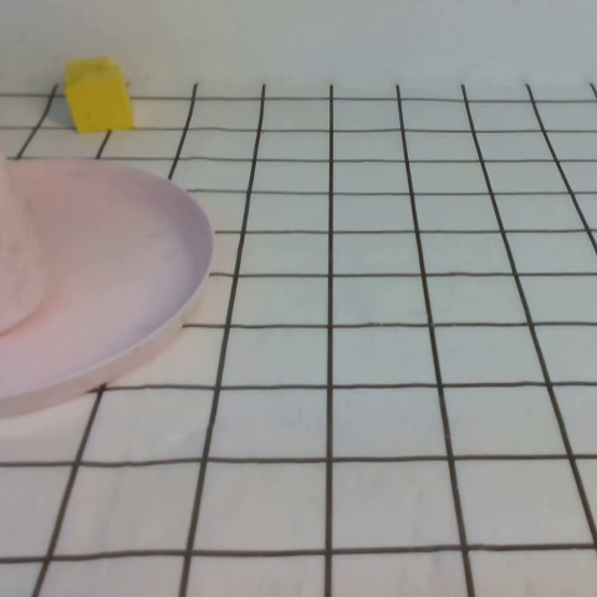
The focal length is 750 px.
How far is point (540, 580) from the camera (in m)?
0.30
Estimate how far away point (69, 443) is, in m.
0.34
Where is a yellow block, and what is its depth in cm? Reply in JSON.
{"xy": [95, 95], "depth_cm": 51.3}
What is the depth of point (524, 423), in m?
0.35
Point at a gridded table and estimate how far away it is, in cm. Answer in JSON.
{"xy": [483, 312], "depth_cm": 40.7}
